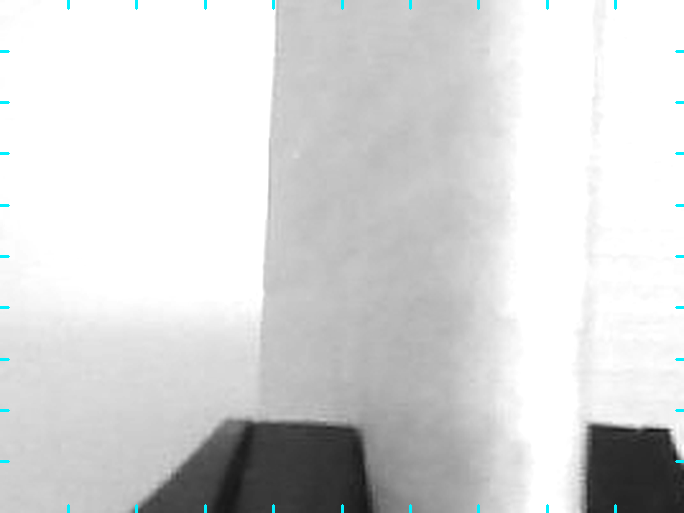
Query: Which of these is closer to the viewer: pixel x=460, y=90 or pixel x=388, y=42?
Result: Pixel x=460, y=90
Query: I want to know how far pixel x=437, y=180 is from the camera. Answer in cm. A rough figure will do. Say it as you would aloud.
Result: Nine centimetres
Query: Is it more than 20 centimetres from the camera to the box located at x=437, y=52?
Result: No
